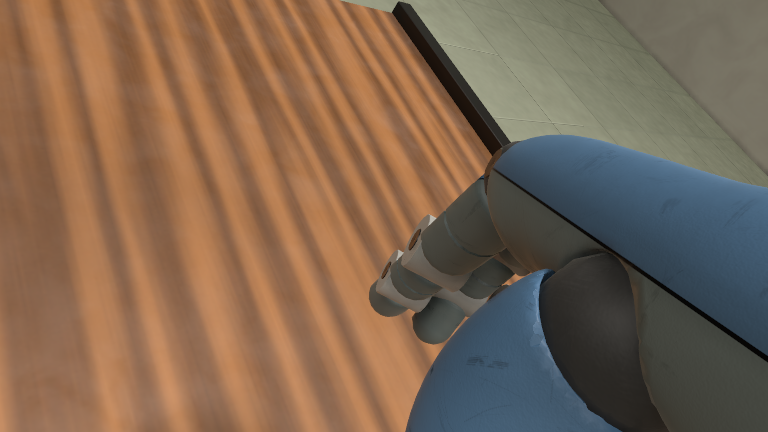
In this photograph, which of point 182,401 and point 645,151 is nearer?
point 182,401

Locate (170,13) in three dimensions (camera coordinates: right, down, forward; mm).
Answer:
(-258, -245, 695)

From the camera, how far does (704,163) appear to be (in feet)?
14.48

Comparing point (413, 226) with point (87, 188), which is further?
point (413, 226)

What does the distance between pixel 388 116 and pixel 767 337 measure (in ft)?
2.43

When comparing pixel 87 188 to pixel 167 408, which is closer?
pixel 167 408

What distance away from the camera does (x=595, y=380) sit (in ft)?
0.35

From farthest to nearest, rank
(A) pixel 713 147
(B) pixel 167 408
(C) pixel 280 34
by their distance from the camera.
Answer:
1. (A) pixel 713 147
2. (C) pixel 280 34
3. (B) pixel 167 408

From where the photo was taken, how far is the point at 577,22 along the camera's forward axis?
5185 mm

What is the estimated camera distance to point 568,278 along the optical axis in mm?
116

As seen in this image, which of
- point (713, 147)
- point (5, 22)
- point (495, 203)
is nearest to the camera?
point (495, 203)

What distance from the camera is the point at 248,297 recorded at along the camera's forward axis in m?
0.49

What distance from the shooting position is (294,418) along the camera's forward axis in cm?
44.4

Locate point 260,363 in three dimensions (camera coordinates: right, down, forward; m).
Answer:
(-0.099, 0.118, 0.459)

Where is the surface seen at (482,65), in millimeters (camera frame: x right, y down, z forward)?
(583, -890, 3394)

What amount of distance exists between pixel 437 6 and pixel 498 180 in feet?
12.18

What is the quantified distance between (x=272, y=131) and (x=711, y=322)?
1.974 feet

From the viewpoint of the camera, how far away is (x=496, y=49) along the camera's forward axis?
12.088ft

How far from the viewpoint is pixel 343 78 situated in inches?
31.63

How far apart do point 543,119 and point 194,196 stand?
3.07m

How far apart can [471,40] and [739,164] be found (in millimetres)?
2917

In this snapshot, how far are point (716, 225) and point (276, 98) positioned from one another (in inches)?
25.28

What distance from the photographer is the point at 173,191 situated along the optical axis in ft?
1.72
